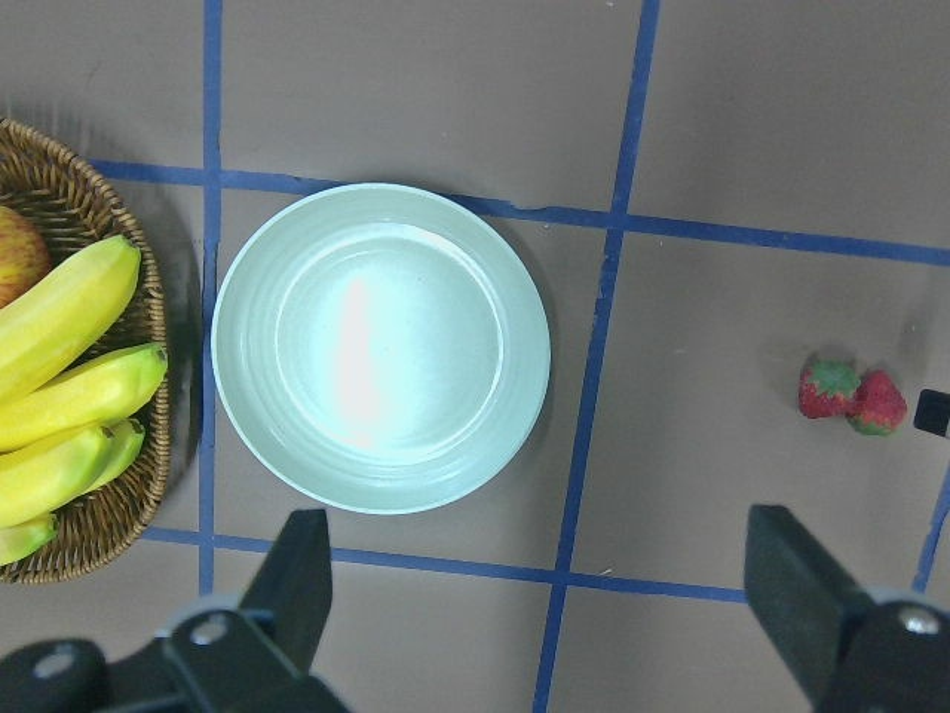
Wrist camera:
<question>how far r the fingers from the plate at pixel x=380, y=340
Use cm. Format: JSON</question>
<answer>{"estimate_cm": 27.6}</answer>
<question>How far past the fingertips, in the pointing direction, is the strawberry at pixel x=829, y=382 (cm)? Format: JSON</question>
<answer>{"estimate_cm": 24.8}</answer>
<question>Looking at the image, how far left or right of the fingertips is the strawberry at pixel x=829, y=382 (cm)? Format: JSON Use signs: + is right.</question>
<answer>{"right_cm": 18.2}</answer>
